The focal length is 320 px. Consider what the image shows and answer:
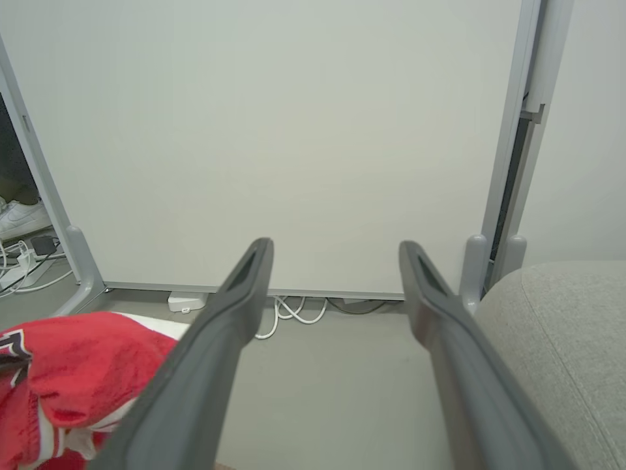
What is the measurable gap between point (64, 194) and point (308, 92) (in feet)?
2.059

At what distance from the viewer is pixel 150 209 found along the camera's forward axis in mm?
750

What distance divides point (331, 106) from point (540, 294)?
17.56 inches

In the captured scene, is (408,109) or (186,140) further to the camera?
(186,140)

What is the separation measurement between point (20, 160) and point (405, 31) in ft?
5.091

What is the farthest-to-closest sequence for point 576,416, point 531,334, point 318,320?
point 318,320, point 531,334, point 576,416

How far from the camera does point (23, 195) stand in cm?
138.9

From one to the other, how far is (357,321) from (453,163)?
0.435 meters

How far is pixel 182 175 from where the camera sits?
0.694 metres

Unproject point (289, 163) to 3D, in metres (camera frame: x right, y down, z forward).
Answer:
(-0.048, -0.143, 0.642)

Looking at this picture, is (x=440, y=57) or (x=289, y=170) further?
(x=289, y=170)

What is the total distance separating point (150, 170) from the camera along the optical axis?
2.303ft

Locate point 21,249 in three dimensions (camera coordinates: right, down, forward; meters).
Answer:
(-0.972, 0.047, 1.096)

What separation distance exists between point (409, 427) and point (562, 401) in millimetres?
377

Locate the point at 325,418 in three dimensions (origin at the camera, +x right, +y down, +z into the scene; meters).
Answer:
(0.023, 0.335, 0.576)

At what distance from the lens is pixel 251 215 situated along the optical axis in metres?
0.712

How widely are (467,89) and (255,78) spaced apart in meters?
0.374

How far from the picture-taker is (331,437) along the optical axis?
545mm

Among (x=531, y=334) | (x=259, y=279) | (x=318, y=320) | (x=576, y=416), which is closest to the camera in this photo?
(x=259, y=279)

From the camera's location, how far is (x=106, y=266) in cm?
85.8

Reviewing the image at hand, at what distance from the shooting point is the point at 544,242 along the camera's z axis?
62.6 cm

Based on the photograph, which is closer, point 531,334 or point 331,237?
point 531,334

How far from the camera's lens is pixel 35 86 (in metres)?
0.659
